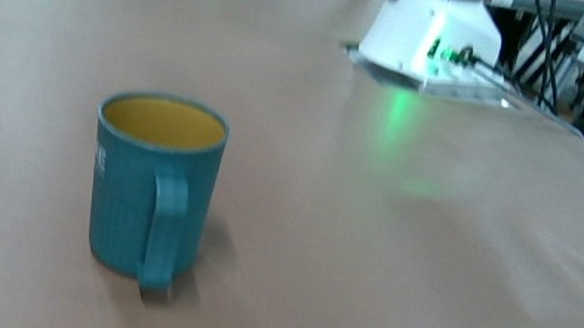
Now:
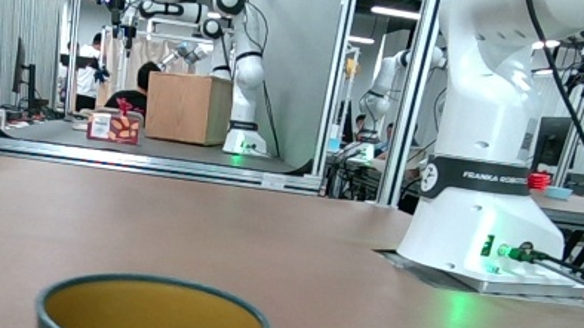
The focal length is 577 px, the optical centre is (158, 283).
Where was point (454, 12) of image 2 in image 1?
out of view
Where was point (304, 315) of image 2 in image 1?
[266, 109]
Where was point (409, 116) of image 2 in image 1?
out of view
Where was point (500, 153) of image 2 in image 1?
out of view
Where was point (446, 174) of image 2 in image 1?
out of view
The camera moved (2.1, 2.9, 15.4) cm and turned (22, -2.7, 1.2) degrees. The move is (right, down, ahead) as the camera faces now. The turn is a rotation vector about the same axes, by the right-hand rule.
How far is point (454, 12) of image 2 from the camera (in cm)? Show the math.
Match in image 1: out of view, so can't triangulate
Depth by eye ≈ 73.7 cm
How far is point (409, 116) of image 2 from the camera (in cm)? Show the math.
Match in image 1: out of view, so can't triangulate
Depth by eye ≈ 128.6 cm
